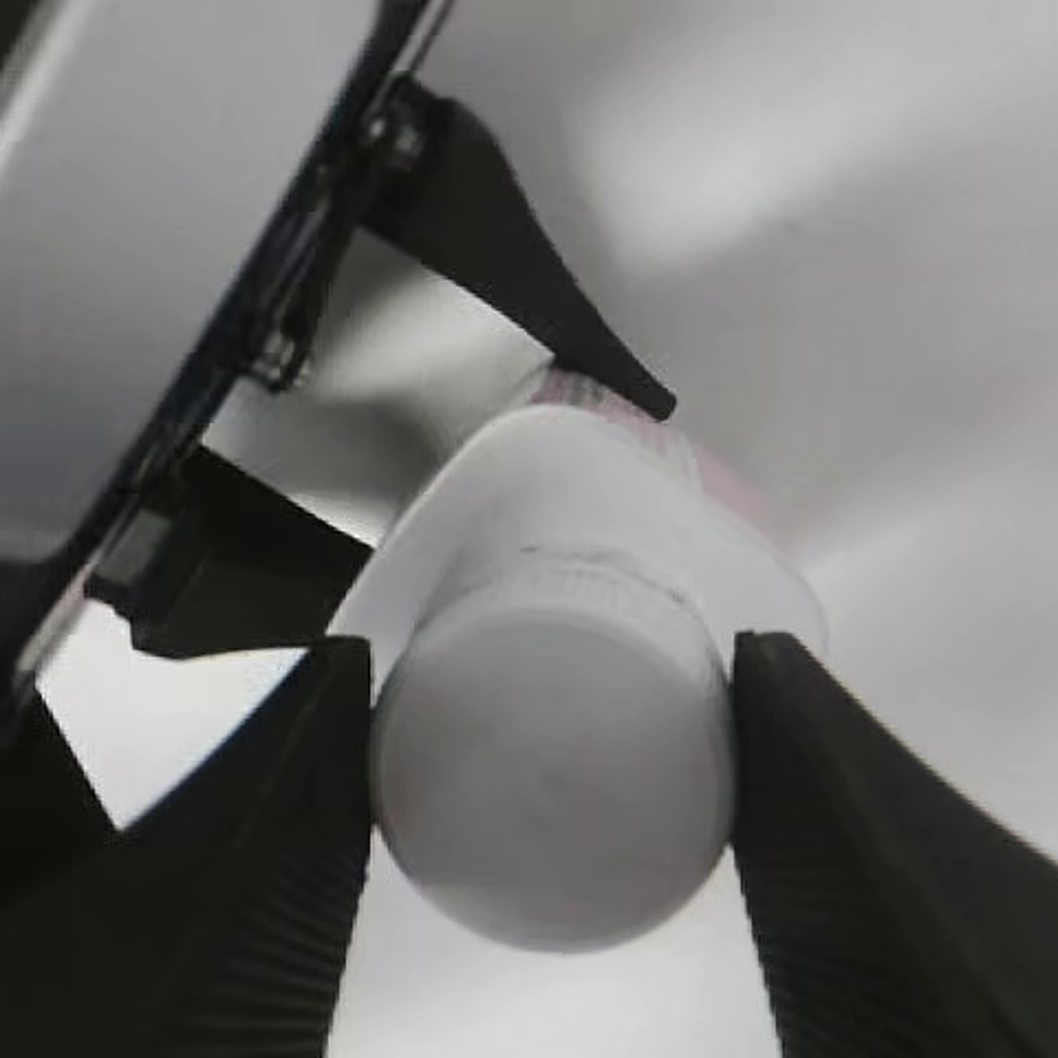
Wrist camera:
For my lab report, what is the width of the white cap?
37 mm.
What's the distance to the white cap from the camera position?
108 mm.
